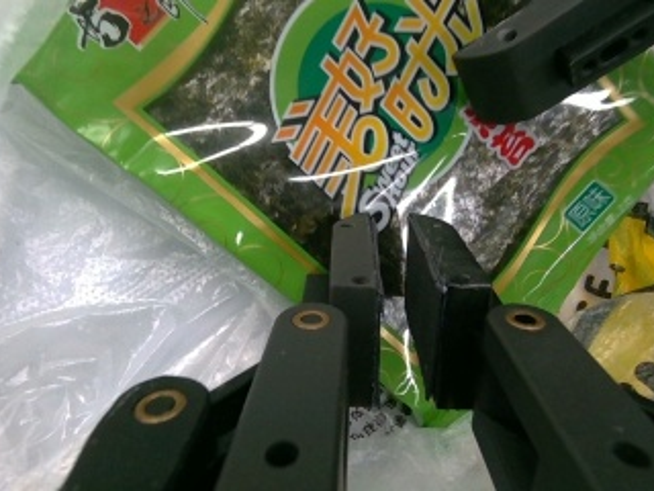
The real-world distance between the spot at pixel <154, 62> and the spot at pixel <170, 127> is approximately 1.6 cm.
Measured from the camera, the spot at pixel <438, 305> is 7.6 cm away.
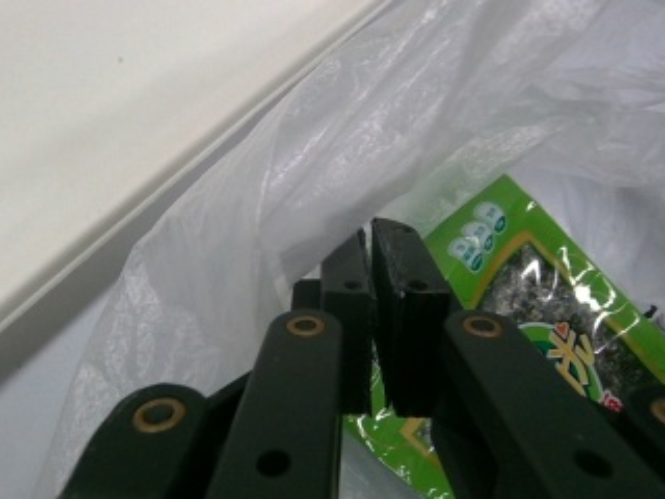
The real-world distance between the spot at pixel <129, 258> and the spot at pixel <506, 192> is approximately 12.6 cm.
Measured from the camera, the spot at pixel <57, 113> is 13.2 cm away.
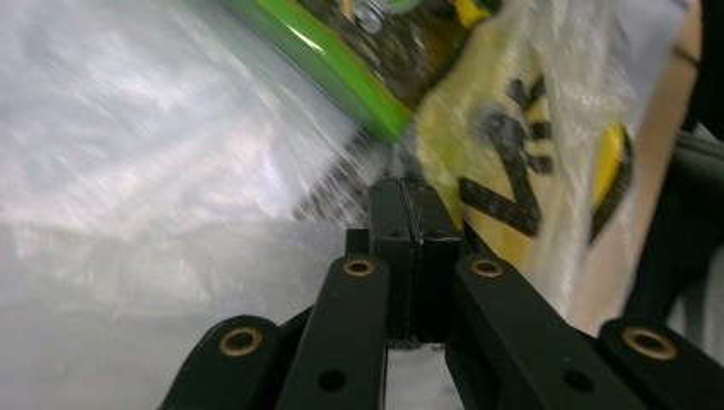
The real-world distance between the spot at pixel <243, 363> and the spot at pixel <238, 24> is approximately 11.0 cm.
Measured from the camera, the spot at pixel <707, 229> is 25.7 cm away.
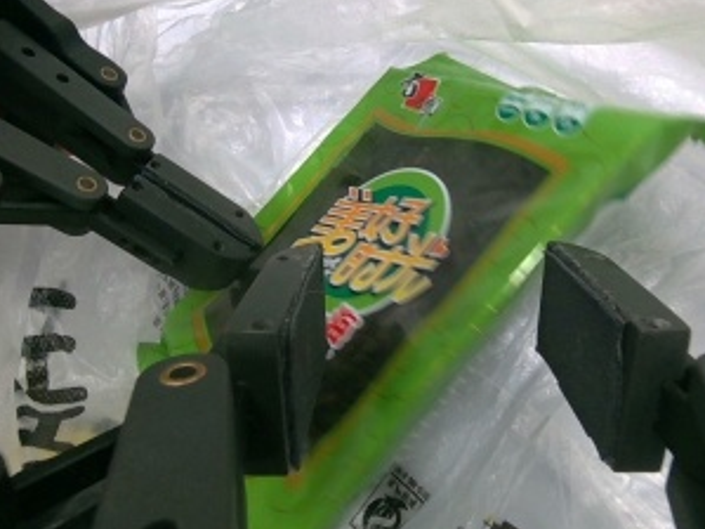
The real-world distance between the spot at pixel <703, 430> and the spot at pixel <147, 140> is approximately 15.7 cm.
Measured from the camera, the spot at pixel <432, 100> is 16.1 cm away.
